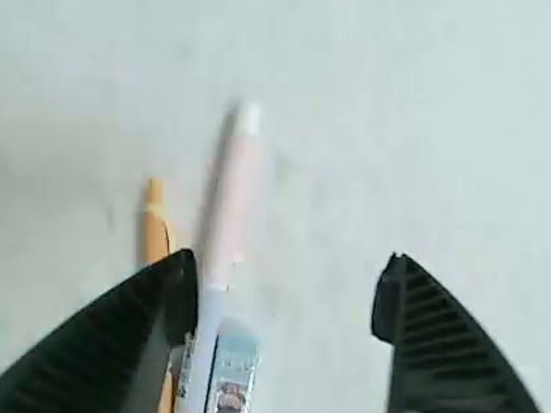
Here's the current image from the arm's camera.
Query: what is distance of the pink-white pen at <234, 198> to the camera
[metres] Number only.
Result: 0.247
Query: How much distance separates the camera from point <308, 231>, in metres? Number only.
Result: 0.251
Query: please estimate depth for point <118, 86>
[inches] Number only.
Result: 9.8
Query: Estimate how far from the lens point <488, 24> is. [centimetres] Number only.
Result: 27.4
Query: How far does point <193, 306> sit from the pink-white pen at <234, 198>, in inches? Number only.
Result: 4.7
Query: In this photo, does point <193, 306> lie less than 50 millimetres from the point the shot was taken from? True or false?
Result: False
